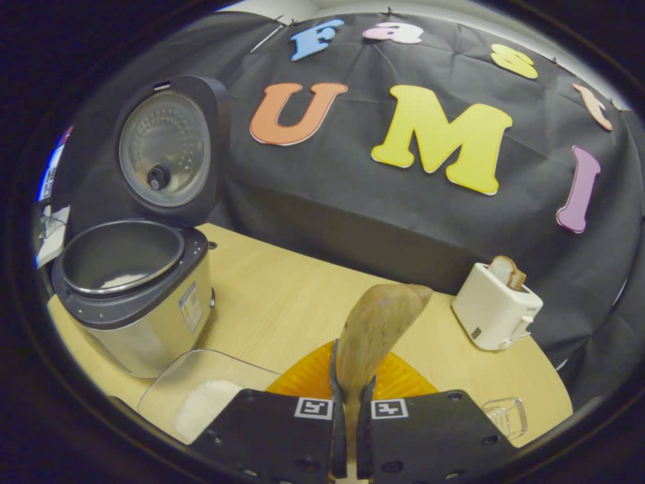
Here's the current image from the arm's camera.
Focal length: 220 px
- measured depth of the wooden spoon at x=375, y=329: 9 cm
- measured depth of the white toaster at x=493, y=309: 32 cm
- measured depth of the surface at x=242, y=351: 27 cm
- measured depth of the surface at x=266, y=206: 73 cm
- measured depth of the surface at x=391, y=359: 10 cm
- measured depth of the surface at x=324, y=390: 8 cm
